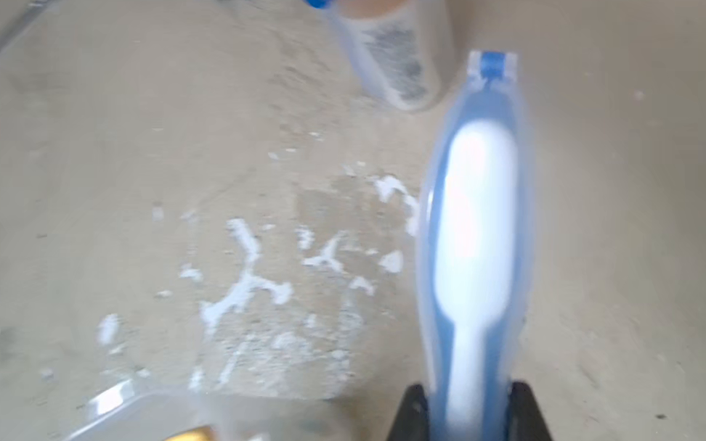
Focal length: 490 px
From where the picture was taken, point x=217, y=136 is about 40.1 centimetres away.
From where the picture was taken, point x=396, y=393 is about 30.2 centimetres away.
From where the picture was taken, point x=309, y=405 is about 30.7 centimetres away.
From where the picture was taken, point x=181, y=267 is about 37.6 centimetres away.
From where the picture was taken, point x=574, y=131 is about 30.8 centimetres away.
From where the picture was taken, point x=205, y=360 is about 35.0 centimetres away.
